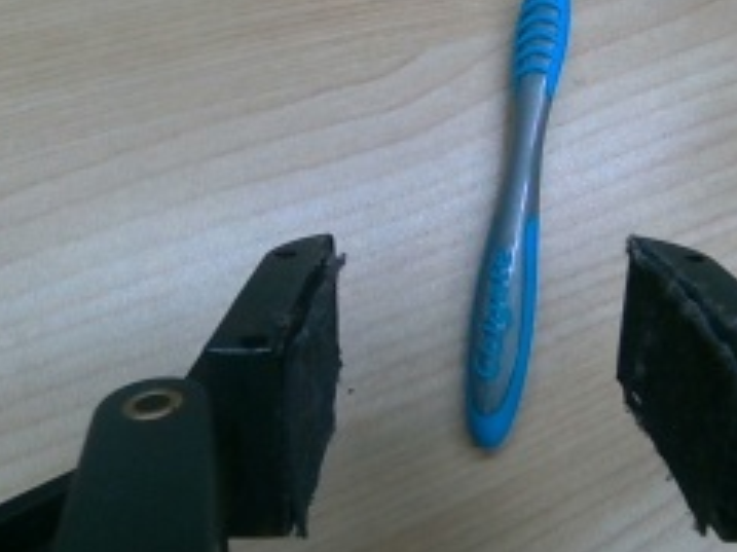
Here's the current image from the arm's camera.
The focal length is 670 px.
> From this vantage point, how far off is the point at column 121, row 238? I need it in mm.
~150mm
> Locate the toothbrush with one point.
column 507, row 328
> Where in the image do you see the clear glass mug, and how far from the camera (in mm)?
not in this picture
